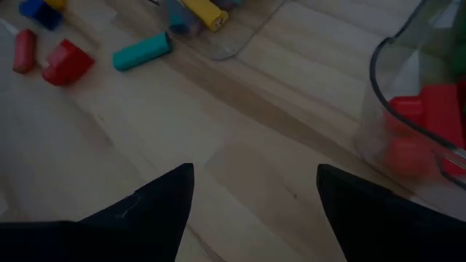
how far should the hand go to the side and up or down to be in front of the red chunky block at (x=70, y=62)
In metres, please. Count right and up as positive.
(-0.224, +0.034)

By how much should the gripper move forward to bring its tips level with the green block at (x=133, y=55) (metres)?
0.208

How much further along its pointing direction must the tool tip go to reach the level of the red chunky block at (x=70, y=62) (metres)?
0.219

From the wrist camera, does the green block at (x=133, y=55) show up left or right of the gripper?
left

